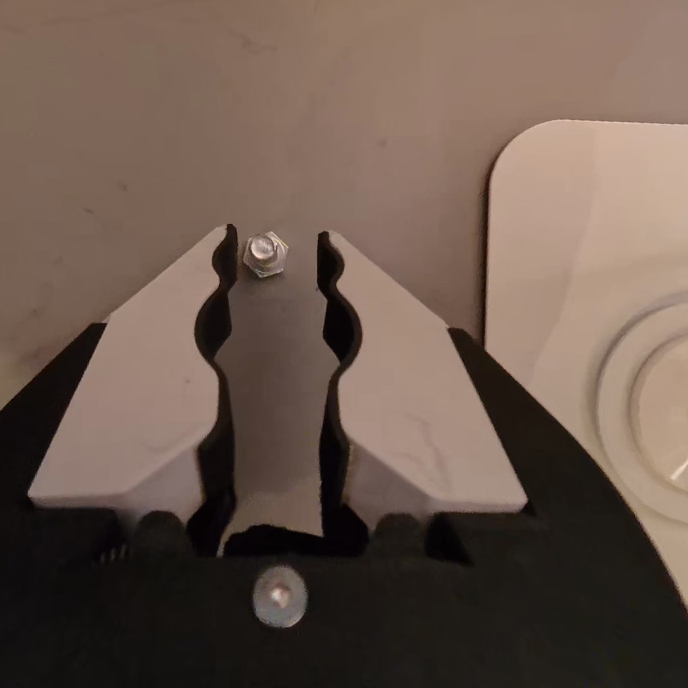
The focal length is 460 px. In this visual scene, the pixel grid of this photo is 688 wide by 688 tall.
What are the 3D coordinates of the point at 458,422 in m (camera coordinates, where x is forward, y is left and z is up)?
(0.081, -0.017, -0.011)

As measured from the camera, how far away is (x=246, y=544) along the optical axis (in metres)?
0.195

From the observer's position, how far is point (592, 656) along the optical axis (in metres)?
0.055

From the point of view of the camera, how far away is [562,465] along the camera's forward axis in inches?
3.03

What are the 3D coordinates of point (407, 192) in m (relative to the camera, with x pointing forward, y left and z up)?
(0.188, -0.024, 0.065)

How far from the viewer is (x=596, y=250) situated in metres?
0.199

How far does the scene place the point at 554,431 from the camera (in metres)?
0.081

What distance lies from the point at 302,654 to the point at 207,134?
0.178 meters

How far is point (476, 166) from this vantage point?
191mm

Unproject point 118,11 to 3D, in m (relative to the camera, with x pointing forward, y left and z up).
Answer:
(0.160, 0.094, 0.139)

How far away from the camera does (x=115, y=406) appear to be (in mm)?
73

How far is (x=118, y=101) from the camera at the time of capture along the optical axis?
16.5cm

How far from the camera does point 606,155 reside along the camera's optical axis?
0.195 m
